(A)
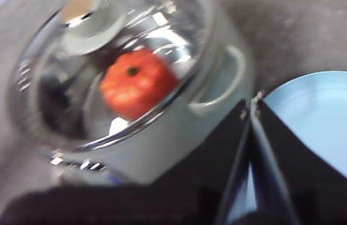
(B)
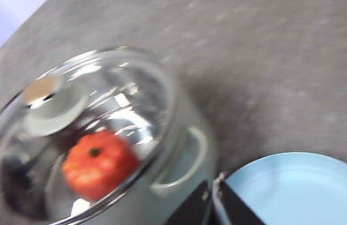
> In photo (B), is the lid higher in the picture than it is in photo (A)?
No.
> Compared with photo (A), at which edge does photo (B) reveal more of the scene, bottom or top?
Top.
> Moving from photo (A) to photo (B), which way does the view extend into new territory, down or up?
Up.
